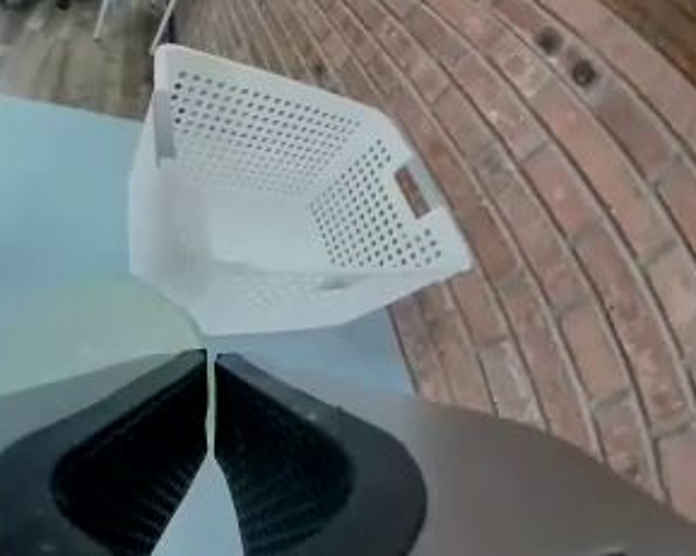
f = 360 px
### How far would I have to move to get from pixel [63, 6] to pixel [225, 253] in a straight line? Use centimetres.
roughly 221 centimetres

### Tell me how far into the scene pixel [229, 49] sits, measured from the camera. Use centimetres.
Pixel [229, 49] sits about 112 centimetres away.

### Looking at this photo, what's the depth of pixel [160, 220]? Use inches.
9 inches, roughly.

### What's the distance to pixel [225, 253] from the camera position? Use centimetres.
Pixel [225, 253] sits about 46 centimetres away.

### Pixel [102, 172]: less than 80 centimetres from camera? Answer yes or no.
yes

